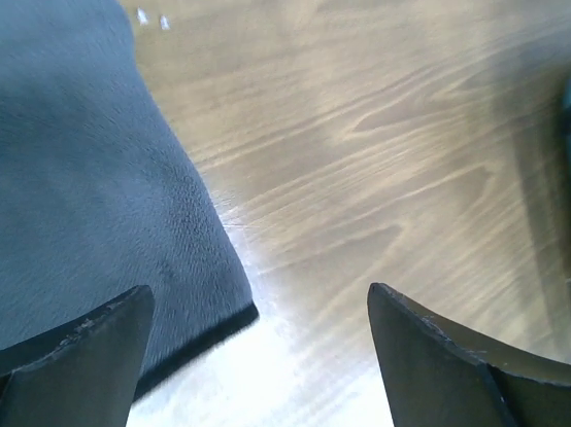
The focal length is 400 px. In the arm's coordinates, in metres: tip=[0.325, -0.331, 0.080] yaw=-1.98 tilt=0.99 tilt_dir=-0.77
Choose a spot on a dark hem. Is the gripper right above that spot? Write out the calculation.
Dark hem: at (237, 321)
Spot straight below the gripper: (204, 279)
Offset right in the picture ≈ 0.019 m
Offset up in the picture ≈ -0.023 m
Picture right, in the arm's axes = (cos(yaw), sin(yaw)) = (cos(-1.98), sin(-1.98)) = (-0.398, -0.917)
Picture up, in the arm's axes = (-sin(yaw), cos(yaw)) = (0.917, -0.398)
Move = offset right × picture right + offset up × picture up = 0.019 × (-0.398, -0.917) + (-0.023) × (0.917, -0.398) = (-0.029, -0.008) m
New position = tip + move = (0.325, -0.331) + (-0.029, -0.008) = (0.296, -0.339) m
Length of the move = √((-0.029)² + (-0.008)²) = 0.030 m
Lined up (within 0.02 m)? 0.030 ≥ 0.02, so no
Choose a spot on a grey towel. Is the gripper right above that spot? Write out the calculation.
Grey towel: at (70, 202)
Spot straight below the gripper: (204, 279)
Offset right in the picture ≈ -0.061 m
Offset up in the picture ≈ 0.036 m
Picture right, in the arm's axes = (cos(yaw), sin(yaw)) = (cos(-1.98), sin(-1.98)) = (-0.398, -0.917)
Picture up, in the arm's axes = (-sin(yaw), cos(yaw)) = (0.917, -0.398)
Move = offset right × picture right + offset up × picture up = -0.061 × (-0.398, -0.917) + 0.036 × (0.917, -0.398) = (0.057, 0.042) m
New position = tip + move = (0.325, -0.331) + (0.057, 0.042) = (0.382, -0.289) m
Length of the move = √(0.057² + 0.042²) = 0.071 m
Lined up (within 0.02 m)? 0.071 ≥ 0.02, so no
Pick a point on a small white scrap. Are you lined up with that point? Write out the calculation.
Small white scrap: at (141, 14)
Spot straight below the gripper: (204, 279)
Offset right in the picture ≈ -0.030 m
Offset up in the picture ≈ 0.125 m
Picture right, in the arm's axes = (cos(yaw), sin(yaw)) = (cos(-1.98), sin(-1.98)) = (-0.398, -0.917)
Picture up, in the arm's axes = (-sin(yaw), cos(yaw)) = (0.917, -0.398)
Move = offset right × picture right + offset up × picture up = -0.030 × (-0.398, -0.917) + 0.125 × (0.917, -0.398) = (0.127, -0.022) m
New position = tip + move = (0.325, -0.331) + (0.127, -0.022) = (0.452, -0.353) m
Length of the move = √(0.127² + (-0.022)²) = 0.129 m
Lined up (within 0.02 m)? 0.129 ≥ 0.02, so no
